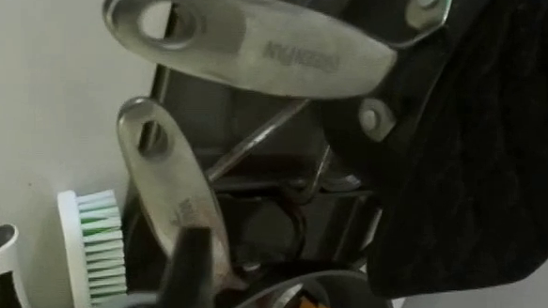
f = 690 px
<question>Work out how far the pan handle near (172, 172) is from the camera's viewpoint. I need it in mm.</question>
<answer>~255 mm</answer>
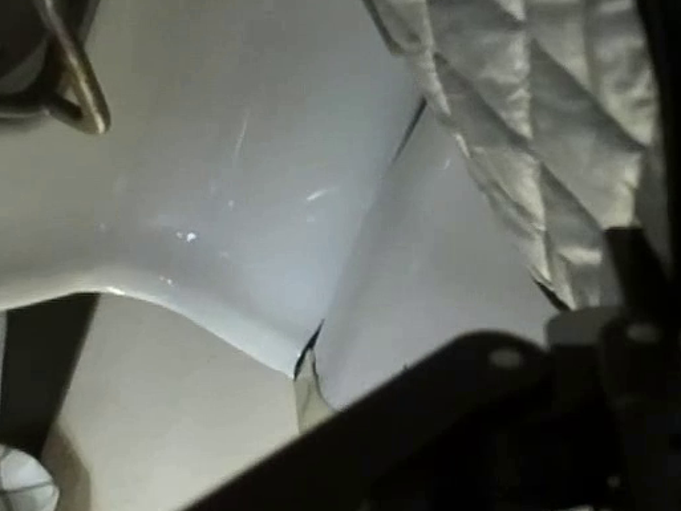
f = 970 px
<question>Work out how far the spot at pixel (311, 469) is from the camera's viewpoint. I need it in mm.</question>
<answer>~101 mm</answer>
